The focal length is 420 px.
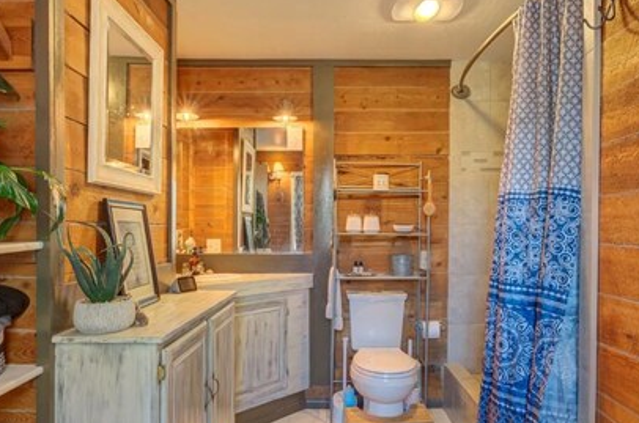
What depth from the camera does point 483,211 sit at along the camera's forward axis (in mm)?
2942

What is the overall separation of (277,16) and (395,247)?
1.68 metres

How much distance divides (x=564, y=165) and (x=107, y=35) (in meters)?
1.72

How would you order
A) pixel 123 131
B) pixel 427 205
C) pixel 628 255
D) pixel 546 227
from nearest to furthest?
1. pixel 628 255
2. pixel 546 227
3. pixel 123 131
4. pixel 427 205

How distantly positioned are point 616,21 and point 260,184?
219 centimetres

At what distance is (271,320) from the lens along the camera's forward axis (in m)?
2.61

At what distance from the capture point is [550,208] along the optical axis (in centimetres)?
143

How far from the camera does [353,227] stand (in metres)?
2.87

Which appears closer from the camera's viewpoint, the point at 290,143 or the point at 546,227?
the point at 546,227

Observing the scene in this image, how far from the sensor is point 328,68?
296cm

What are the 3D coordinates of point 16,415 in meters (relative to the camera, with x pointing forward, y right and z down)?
(1.28, -0.92, 0.62)

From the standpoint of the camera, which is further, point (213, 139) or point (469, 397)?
point (213, 139)

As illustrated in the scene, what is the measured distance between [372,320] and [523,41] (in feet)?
6.00

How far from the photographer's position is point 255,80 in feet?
9.83

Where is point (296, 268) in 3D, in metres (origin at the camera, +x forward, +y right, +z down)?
(2.90, -0.15, 0.40)

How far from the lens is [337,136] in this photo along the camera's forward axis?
300 cm

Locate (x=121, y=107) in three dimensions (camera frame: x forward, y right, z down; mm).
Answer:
(1728, -795, -417)

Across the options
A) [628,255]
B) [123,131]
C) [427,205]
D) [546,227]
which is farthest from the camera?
[427,205]

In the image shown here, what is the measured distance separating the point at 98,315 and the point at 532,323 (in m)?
1.49

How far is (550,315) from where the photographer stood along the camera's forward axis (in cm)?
140

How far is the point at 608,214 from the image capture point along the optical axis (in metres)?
1.28

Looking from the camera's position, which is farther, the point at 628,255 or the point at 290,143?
the point at 290,143

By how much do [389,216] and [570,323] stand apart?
169cm
